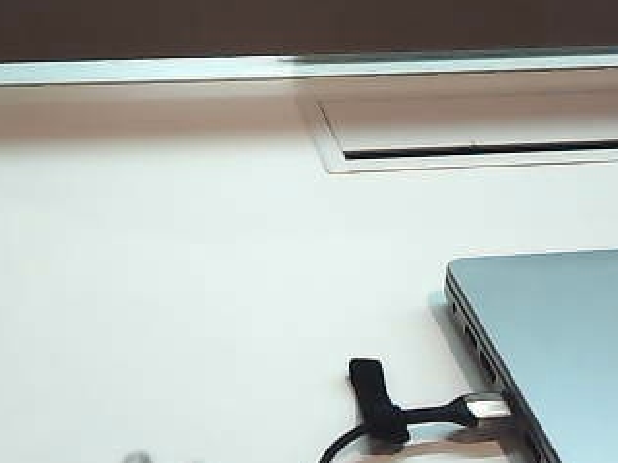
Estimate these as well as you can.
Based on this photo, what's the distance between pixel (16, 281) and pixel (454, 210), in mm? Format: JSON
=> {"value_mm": 235}
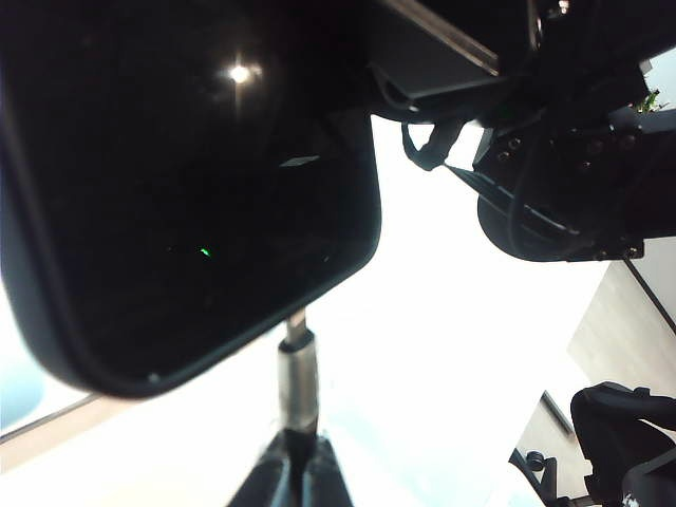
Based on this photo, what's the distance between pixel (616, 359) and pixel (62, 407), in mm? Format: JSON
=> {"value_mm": 2465}
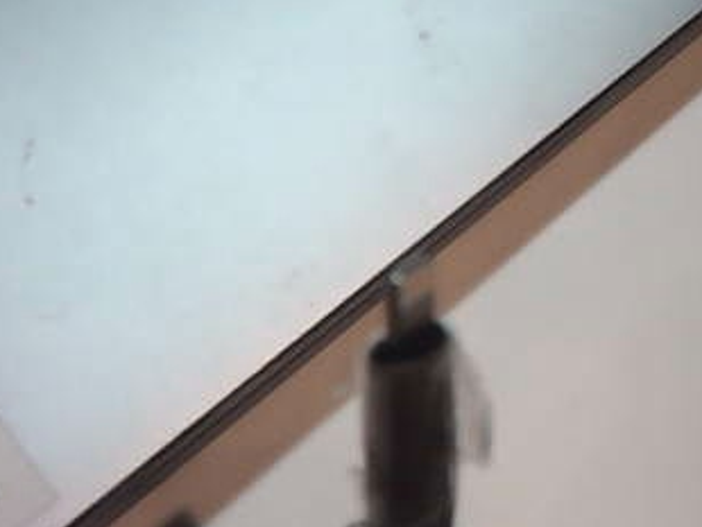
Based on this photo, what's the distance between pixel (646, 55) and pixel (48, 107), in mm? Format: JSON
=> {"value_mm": 121}
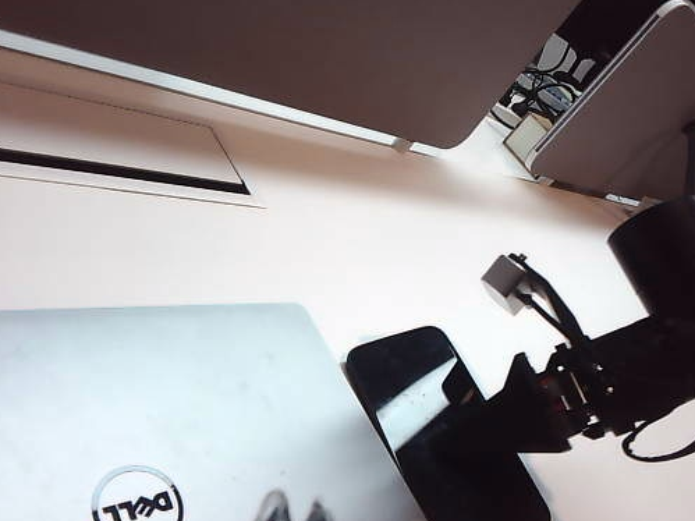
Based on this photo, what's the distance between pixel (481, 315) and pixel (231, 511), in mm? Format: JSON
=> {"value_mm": 386}
